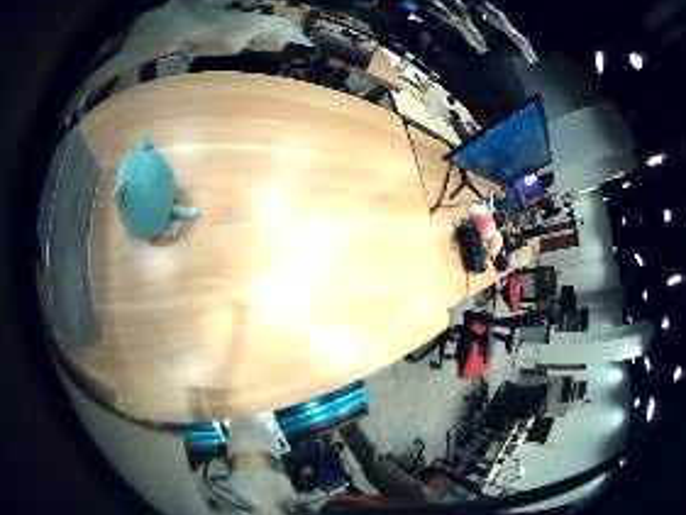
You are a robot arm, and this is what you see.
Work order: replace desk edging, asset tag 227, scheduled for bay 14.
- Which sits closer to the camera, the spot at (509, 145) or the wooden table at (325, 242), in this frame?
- The wooden table
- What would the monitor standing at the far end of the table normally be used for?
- Displaying a computer's output
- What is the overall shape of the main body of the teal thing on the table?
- Roughly oval
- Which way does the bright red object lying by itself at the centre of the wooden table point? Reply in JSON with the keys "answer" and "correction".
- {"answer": null, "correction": "The object lying by itself on the table is teal, not red, and it is toward the left rather than at the centre."}
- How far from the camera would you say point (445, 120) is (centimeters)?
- 81.0 centimeters
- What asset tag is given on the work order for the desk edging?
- 227
